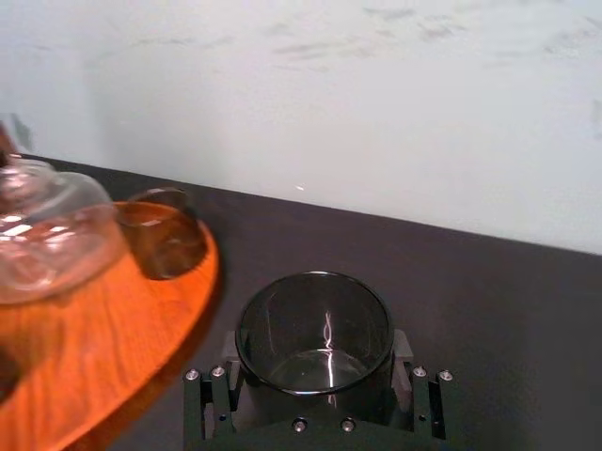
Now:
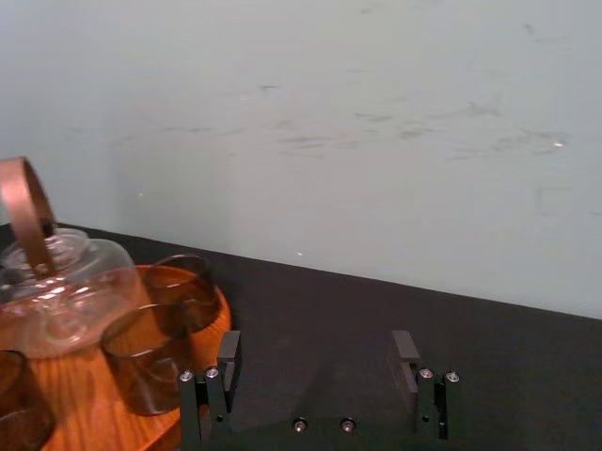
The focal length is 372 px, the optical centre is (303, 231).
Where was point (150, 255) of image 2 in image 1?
[137, 191]
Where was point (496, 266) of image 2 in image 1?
[529, 201]
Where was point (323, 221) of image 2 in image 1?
[325, 149]
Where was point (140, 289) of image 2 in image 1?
[117, 228]
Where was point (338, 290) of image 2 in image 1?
[342, 229]
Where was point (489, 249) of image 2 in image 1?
[523, 181]
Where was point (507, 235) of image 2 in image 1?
[548, 163]
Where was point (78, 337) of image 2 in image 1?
[48, 282]
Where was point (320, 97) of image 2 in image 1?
out of view
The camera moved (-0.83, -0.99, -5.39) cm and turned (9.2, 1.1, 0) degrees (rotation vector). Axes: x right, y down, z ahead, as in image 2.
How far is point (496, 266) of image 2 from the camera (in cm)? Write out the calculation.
In image 1: (529, 201)
Lens distortion: small
With the camera's turn undone = (529, 201) rotated by (-9.2, -1.1, 0) degrees = (519, 261)
Parallax in x = 519 − 496 = 23 px
Pixels from centre = 519 − 303 = 216 px
Depth = (focal length × move right − pixels from centre × move ahead) / parallax = (372 × (-0.83) − 216 × (-5.39)) / 23 = (-308.76 − (-1164.24)) / 23 = 855.48 / 23 = 37.2 cm
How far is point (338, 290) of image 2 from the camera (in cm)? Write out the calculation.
In image 1: (342, 229)
Lens distortion: small
With the camera's turn undone = (342, 229) rotated by (-9.2, -1.1, 0) degrees = (335, 289)
Parallax in x = 335 − 338 = -3 px, too small to triangulate
Estimated depth ≈ 42.0 cm
